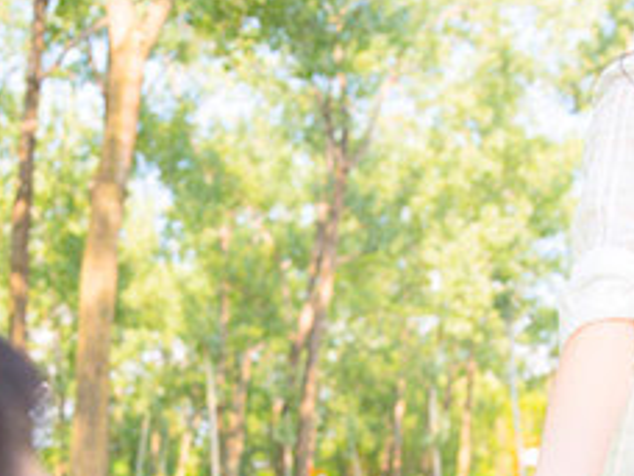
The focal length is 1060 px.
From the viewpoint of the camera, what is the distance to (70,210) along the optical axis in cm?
2475

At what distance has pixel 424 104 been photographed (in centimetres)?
2875

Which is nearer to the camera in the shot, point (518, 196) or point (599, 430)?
point (599, 430)

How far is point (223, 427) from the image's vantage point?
42.6 m

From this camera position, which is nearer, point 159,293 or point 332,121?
point 332,121

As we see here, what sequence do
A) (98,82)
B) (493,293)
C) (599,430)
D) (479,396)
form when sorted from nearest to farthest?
(599,430) → (98,82) → (493,293) → (479,396)

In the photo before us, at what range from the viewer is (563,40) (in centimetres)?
2792

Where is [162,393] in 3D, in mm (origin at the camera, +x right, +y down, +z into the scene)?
(-6339, 6386, 42751)

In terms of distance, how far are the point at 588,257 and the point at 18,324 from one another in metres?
16.2

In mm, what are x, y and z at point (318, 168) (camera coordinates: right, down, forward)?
(8, -1898, 30095)

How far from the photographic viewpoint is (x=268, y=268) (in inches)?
1302

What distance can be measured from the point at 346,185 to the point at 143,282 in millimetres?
11325

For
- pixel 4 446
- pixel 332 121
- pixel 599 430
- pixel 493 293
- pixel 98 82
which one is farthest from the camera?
pixel 493 293

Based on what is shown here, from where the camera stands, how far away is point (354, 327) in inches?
1453

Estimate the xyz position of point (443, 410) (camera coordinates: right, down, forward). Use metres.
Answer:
(5.78, 7.93, 48.49)

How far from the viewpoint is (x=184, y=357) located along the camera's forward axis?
41.6 meters

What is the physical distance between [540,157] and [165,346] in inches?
680

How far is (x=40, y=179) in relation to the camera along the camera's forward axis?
2497cm

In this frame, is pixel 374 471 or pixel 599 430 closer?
pixel 599 430

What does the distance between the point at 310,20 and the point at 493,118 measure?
39.0 feet

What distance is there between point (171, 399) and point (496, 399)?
1680 cm

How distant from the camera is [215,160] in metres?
23.8

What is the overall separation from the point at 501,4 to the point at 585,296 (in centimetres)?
2629
